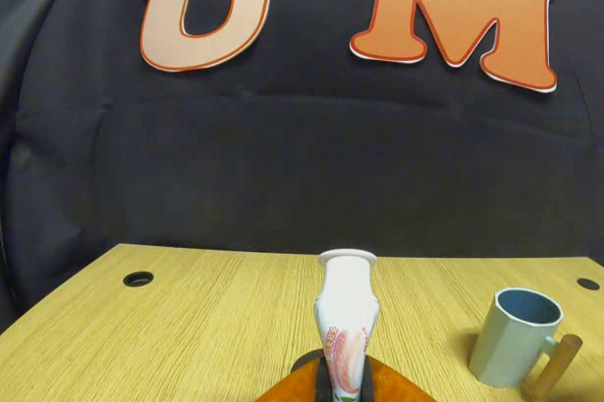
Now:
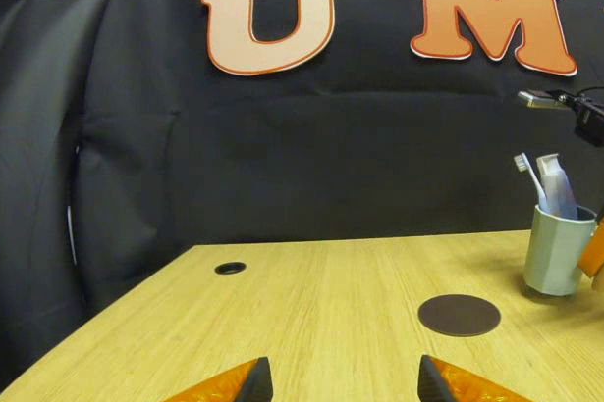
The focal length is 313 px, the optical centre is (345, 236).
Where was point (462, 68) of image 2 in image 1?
[411, 73]
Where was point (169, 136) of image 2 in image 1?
[97, 134]
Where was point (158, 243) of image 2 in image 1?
[82, 241]
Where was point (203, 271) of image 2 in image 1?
[114, 279]
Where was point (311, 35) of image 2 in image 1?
[240, 29]
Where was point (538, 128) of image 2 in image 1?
[494, 152]
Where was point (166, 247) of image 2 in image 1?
[92, 244]
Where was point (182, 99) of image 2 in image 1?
[111, 95]
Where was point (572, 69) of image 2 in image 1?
[550, 84]
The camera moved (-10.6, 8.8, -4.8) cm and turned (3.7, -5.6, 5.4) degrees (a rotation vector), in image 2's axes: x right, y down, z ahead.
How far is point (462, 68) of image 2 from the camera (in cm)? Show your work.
Same point in image 1: (411, 73)
Lens distortion: too large to triangulate
Estimated depth ≈ 52.0 cm
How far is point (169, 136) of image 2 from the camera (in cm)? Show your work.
Same point in image 1: (97, 134)
Lens distortion: too large to triangulate
Estimated depth ≈ 59.4 cm
